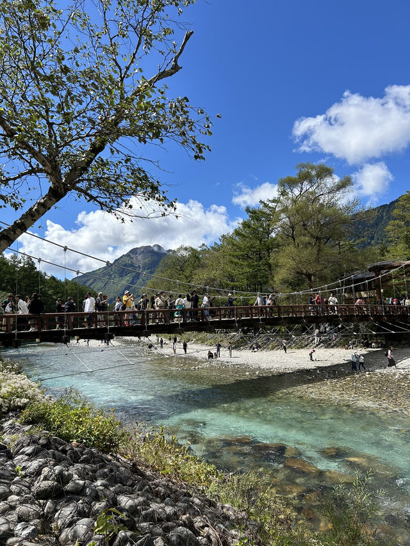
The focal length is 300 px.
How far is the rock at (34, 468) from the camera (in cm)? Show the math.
Edges: (43, 459), (28, 475)
True size ≈ 29.3 cm
Size in pixels = √((43 - 28)² + (475 - 459)²) = 22 px
Depth = focal length × true size / size in pixels = 300 × 29.3 / 22 = 399.5 cm
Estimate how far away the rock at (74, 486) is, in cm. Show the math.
Edges: (63, 487), (84, 487)
True size ≈ 25.7 cm
Size in pixels = 84 - 63 = 21 px
Depth = focal length × true size / size in pixels = 300 × 25.7 / 21 = 367.1 cm
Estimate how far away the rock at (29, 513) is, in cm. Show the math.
Edges: (16, 512), (40, 512)
True size ≈ 25.2 cm
Size in pixels = 40 - 16 = 24 px
Depth = focal length × true size / size in pixels = 300 × 25.2 / 24 = 315.0 cm
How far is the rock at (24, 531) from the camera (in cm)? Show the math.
Edges: (14, 531), (38, 531)
True size ≈ 22.4 cm
Size in pixels = 38 - 14 = 24 px
Depth = focal length × true size / size in pixels = 300 × 22.4 / 24 = 280.0 cm
